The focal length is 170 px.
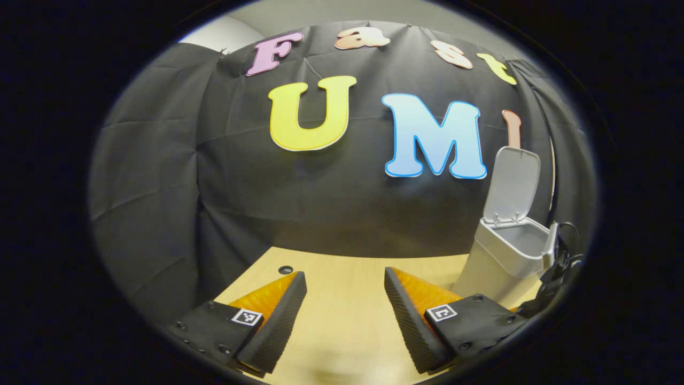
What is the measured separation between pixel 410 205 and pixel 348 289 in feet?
1.233

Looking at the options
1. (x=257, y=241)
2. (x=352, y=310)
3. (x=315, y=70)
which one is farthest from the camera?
(x=257, y=241)

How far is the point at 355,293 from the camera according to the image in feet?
1.480

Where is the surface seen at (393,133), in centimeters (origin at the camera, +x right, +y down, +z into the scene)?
(16.9, -22.8, 50.5)

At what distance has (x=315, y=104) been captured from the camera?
0.517m

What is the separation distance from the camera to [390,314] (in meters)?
0.349

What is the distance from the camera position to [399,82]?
0.467 metres

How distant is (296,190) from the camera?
600 mm

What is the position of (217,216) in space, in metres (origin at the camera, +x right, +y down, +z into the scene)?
(-0.632, 0.118, 0.697)

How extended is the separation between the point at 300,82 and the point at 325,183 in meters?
0.461

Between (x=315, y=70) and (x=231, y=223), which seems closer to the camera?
(x=315, y=70)

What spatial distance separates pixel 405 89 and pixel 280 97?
1.527ft

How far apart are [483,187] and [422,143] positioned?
307mm

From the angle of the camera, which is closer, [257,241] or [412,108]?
[412,108]

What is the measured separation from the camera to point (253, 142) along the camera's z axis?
0.582 m

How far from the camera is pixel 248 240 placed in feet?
2.283

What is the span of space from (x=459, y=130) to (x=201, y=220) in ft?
4.041

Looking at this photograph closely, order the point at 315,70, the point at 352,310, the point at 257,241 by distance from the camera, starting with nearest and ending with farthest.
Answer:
the point at 352,310 < the point at 315,70 < the point at 257,241

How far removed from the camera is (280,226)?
649 mm

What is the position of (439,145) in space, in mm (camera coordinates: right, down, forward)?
(323, -189, 475)

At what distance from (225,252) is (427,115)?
1.164 meters

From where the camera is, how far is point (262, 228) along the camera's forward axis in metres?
0.666

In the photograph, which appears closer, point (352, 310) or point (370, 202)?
point (352, 310)
